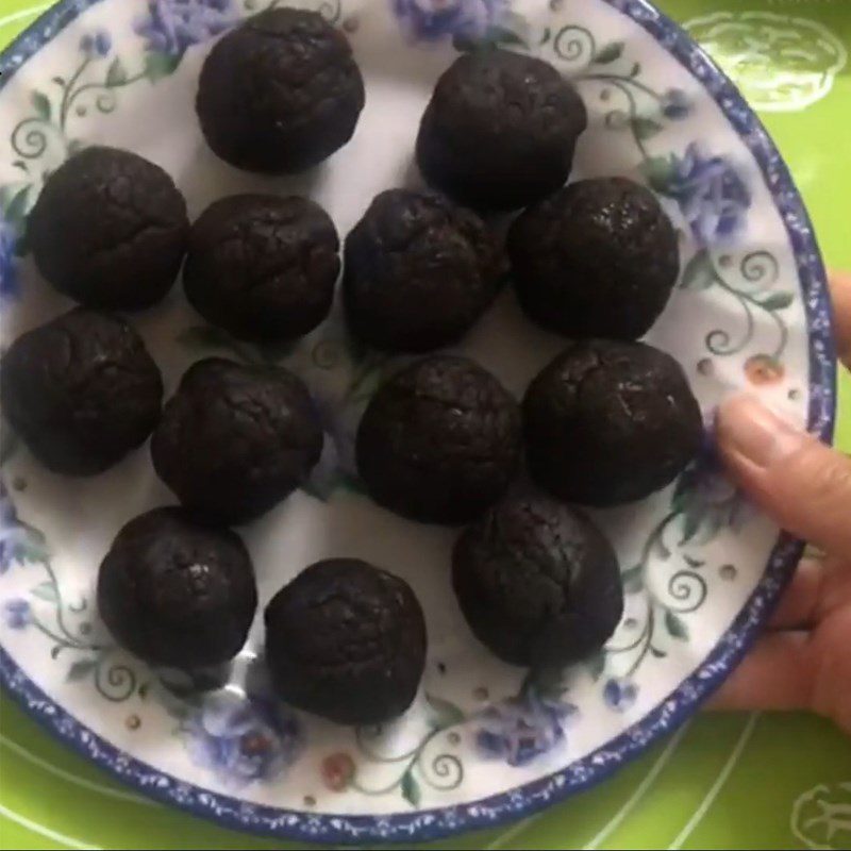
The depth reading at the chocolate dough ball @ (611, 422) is 473 millimetres.
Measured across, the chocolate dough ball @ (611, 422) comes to 40 millimetres.
